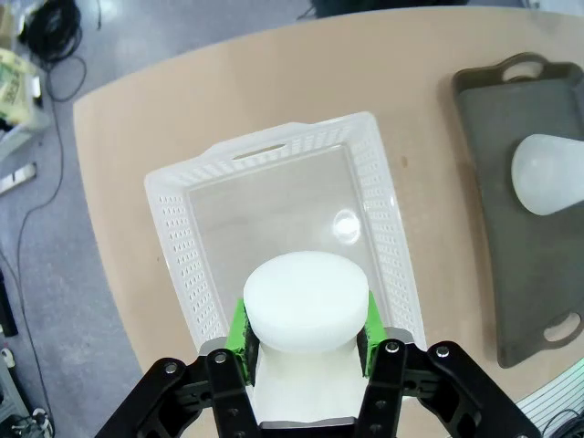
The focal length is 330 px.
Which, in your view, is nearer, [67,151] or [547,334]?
[547,334]

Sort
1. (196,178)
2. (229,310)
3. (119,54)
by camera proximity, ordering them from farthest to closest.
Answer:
(119,54) > (229,310) > (196,178)

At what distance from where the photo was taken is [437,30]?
0.343 meters

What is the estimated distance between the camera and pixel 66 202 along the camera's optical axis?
3.938 feet

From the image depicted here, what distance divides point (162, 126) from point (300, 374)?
0.319 metres

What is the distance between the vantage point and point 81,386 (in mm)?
1239

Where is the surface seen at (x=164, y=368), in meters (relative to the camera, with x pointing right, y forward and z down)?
(-0.043, 0.098, 0.048)

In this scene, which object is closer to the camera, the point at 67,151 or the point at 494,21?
the point at 494,21

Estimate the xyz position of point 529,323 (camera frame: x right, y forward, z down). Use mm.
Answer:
(339, 371, 143)

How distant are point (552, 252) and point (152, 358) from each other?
1.827 feet

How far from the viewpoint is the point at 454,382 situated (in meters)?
0.084

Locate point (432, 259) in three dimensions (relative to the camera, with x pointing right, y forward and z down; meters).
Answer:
(0.165, 0.363, 0.043)

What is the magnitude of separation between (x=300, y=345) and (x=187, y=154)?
11.34 inches

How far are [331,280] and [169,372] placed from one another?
7.1cm

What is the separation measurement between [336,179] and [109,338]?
1.328 meters

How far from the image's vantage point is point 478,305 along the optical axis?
37.0 cm

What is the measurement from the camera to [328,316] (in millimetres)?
117

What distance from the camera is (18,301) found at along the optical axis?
4.013 ft

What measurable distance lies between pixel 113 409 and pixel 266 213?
4.967 ft

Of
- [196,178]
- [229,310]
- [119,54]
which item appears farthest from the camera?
[119,54]

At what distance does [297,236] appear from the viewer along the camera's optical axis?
35.5 centimetres

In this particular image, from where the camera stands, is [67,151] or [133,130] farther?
[67,151]

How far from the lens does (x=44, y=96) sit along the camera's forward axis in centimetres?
117.4
